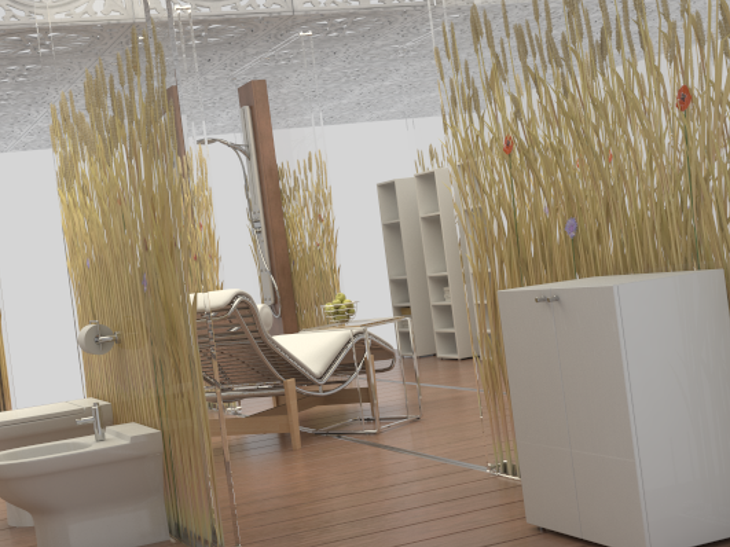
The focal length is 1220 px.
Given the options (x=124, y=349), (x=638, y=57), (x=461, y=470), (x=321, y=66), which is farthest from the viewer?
(x=321, y=66)

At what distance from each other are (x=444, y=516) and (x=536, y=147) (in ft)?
4.13

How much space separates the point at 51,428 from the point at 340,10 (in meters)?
5.58

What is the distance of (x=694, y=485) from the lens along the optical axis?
3.27 metres

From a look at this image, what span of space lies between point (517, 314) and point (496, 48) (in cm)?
109

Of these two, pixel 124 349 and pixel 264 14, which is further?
pixel 264 14

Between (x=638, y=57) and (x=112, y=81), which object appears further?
(x=112, y=81)

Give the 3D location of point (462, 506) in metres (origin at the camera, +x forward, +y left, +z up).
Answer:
(4.16, -0.33, -0.79)

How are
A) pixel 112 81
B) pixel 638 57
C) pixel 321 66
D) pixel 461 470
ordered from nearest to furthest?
1. pixel 638 57
2. pixel 112 81
3. pixel 461 470
4. pixel 321 66

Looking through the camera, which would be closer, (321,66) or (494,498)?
(494,498)

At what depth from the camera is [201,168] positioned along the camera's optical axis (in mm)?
7668

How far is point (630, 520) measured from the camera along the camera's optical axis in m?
3.25

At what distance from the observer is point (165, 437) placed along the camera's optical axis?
161 inches

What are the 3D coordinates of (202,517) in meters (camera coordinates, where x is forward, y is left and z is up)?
(3.78, 0.51, -0.76)

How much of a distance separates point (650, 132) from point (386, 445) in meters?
2.52

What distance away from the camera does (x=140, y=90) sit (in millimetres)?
3836

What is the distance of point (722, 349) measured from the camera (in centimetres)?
333

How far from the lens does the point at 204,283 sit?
12.2ft

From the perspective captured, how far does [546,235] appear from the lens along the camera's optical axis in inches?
162

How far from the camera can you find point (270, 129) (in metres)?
9.81

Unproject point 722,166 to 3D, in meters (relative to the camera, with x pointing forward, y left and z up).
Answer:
(3.31, -0.95, 0.28)

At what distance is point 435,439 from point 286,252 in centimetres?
435

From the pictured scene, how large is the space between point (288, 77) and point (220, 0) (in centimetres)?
78
